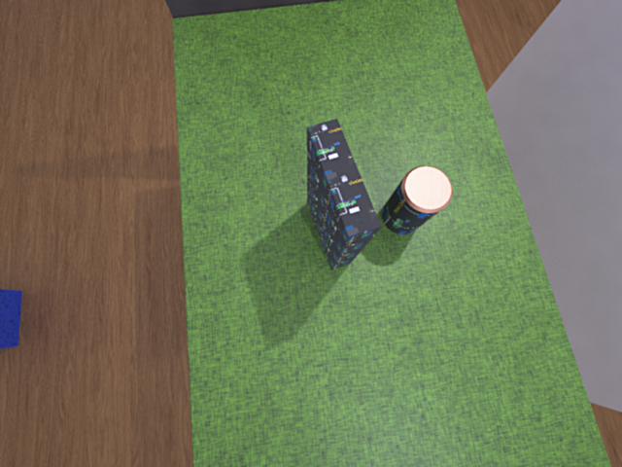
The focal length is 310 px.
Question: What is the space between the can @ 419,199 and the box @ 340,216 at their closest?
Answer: 7.5 cm.

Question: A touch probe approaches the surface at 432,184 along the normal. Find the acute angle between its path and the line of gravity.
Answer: 0 deg.

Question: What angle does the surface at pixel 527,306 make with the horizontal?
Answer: 0 deg.

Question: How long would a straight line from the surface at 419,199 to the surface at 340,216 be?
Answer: 15.7 cm.

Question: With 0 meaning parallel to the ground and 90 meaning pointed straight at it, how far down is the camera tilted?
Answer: 76 deg.

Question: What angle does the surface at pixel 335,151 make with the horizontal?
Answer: 0 deg.

